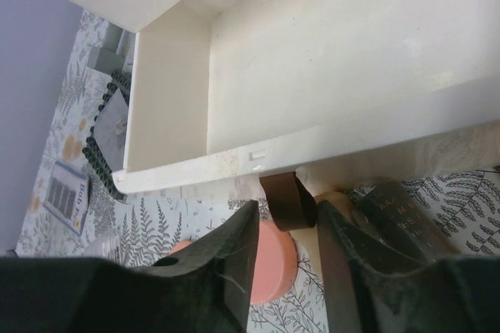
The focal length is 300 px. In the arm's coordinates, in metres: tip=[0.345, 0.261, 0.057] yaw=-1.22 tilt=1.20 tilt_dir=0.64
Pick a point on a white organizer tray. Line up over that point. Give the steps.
White organizer tray: pixel (356, 91)
Going straight down, the gripper lands at: (287, 206)
Offset right in the image ≈ 0.022 m
Offset up in the image ≈ 0.073 m
Image right, in the arm's axes = (cos(yaw), sin(yaw)) = (cos(-1.22), sin(-1.22)) = (0.344, -0.939)
Image up, in the arm's axes = (-sin(yaw), cos(yaw)) = (0.939, 0.344)
Move = offset right × image right + offset up × image up = 0.022 × (0.344, -0.939) + 0.073 × (0.939, 0.344) = (0.076, 0.004) m
Goal = tip + move = (0.345, 0.261) + (0.076, 0.004) = (0.421, 0.265) m
Length of the move = √(0.076² + 0.004²) = 0.076 m
Already lined up (within 0.02 m)? 0.076 ≥ 0.02, so no
